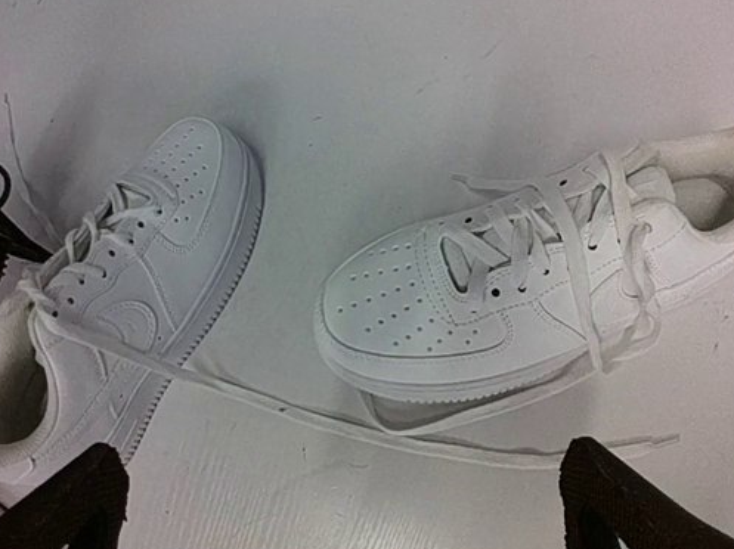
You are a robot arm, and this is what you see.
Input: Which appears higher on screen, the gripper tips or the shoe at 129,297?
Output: The shoe at 129,297 is higher in the picture.
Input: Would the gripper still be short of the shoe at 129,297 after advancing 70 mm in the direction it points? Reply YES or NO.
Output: YES
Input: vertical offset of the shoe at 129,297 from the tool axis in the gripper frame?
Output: Move 7.4 cm down.
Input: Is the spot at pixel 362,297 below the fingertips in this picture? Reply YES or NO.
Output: NO.
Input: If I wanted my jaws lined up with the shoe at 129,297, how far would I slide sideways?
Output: For the shoe at 129,297: 12.5 cm left.
